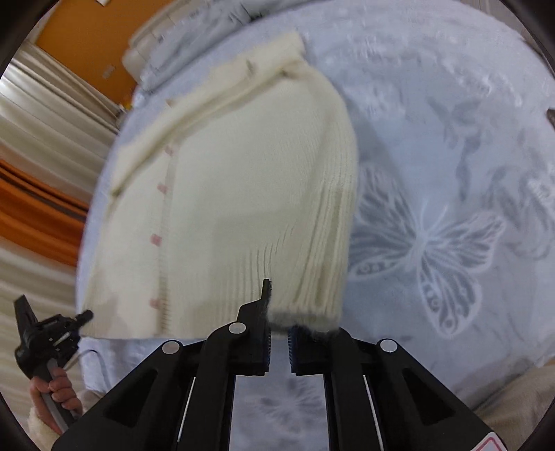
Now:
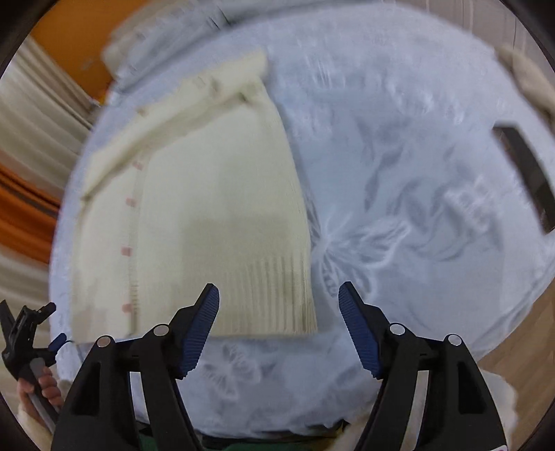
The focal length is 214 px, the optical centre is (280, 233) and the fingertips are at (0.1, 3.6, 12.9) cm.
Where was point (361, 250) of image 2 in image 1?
[461, 252]
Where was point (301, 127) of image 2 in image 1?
[367, 105]
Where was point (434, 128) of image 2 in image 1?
[502, 110]
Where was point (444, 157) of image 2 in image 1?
[519, 142]
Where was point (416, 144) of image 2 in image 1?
[491, 127]
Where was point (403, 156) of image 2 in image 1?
[483, 140]
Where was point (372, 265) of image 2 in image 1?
[474, 270]
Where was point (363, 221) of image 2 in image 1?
[460, 215]
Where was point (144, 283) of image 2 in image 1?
[175, 277]
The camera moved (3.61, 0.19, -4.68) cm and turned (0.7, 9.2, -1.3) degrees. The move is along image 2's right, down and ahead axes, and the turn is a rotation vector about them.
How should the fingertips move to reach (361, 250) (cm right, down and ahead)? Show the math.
In image 1: (461, 252)
Lens distortion: too large to triangulate
Estimated depth ~ 16.8 cm
Right of the camera ~ 6.7 cm
Down from the camera ~ 1.4 cm
Offset = (right, down, depth) - fingertips = (6.7, 1.4, 16.8) - (0.1, 3.6, 12.9) = (6.6, -2.2, 3.9) cm
Between the fingers? no
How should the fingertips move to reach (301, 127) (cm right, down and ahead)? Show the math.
In image 1: (367, 105)
Lens distortion: too large to triangulate
Estimated depth ~ 23.5 cm
Right of the camera ~ 2.5 cm
Down from the camera ~ -12.9 cm
Offset = (right, down, depth) - fingertips = (2.5, -12.9, 23.5) - (0.1, 3.6, 12.9) = (2.4, -16.5, 10.6) cm
Between the fingers? no
